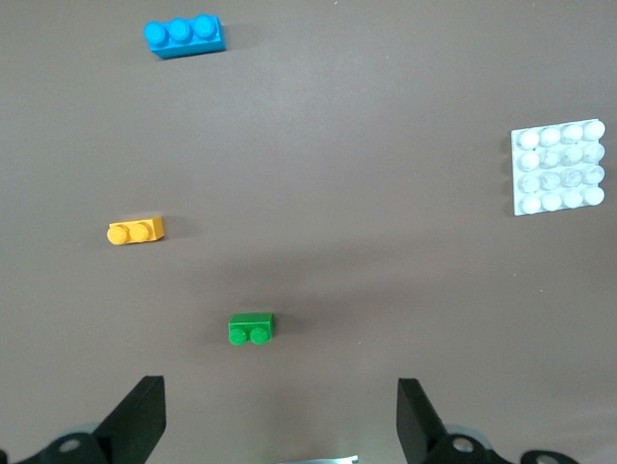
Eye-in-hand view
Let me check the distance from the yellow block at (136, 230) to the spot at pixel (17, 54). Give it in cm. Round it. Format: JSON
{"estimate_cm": 30}
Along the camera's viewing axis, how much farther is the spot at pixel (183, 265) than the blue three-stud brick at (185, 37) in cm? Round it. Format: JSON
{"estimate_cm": 10}
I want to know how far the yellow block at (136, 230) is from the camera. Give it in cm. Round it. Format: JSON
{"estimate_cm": 54}
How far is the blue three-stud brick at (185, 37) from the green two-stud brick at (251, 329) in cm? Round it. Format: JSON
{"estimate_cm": 41}
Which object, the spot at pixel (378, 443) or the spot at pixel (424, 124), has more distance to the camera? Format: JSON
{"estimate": "spot at pixel (378, 443)"}
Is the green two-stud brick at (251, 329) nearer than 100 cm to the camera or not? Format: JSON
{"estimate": true}
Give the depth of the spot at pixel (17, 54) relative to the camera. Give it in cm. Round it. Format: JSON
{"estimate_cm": 55}
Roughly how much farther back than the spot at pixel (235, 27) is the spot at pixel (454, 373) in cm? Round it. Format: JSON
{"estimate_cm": 10}
